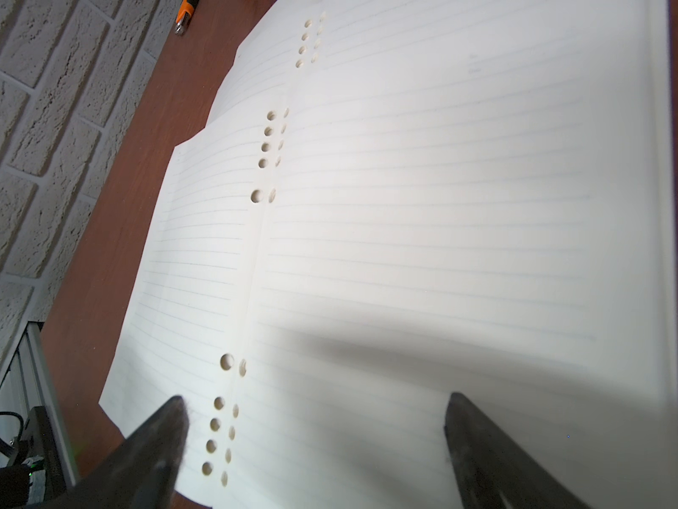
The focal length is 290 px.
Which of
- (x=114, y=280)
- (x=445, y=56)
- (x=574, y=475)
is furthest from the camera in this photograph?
(x=114, y=280)

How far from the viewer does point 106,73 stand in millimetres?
442

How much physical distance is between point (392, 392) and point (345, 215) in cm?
7.3

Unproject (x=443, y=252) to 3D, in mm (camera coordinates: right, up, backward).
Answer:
(39, 1, -112)

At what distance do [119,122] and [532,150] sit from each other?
0.605 m

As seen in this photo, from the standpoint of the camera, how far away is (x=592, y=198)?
0.094 metres

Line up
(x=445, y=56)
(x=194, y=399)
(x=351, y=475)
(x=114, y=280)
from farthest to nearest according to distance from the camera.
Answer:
1. (x=114, y=280)
2. (x=194, y=399)
3. (x=445, y=56)
4. (x=351, y=475)

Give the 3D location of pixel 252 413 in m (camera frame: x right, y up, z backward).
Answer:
(-0.043, -0.073, -0.139)

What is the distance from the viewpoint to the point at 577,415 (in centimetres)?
8.6

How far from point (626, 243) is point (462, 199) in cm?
4.6

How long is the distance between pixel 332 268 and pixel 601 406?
96 mm

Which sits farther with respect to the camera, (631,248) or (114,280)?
(114,280)

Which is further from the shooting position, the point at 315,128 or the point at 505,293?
the point at 315,128

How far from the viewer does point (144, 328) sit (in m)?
0.208

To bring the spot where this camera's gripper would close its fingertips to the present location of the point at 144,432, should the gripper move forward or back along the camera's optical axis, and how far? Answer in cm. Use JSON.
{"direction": "back", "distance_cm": 2.2}

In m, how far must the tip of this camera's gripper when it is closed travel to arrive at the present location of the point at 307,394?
0.034

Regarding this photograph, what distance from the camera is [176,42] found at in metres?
0.404

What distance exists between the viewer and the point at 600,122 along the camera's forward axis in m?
0.097

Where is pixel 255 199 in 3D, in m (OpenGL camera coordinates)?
(-0.052, 0.031, -0.173)

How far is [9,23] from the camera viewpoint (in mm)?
351

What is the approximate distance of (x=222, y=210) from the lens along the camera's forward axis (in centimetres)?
18.5

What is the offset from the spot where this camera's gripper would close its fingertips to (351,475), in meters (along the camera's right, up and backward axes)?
(0.011, -0.030, -0.016)

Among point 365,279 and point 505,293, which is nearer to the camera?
point 505,293

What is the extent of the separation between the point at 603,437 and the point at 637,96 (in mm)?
94

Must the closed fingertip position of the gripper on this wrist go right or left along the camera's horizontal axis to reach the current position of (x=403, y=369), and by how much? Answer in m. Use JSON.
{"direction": "right", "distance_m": 0.030}

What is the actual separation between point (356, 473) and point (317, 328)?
5.3 centimetres

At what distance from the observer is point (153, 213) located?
27.6 centimetres
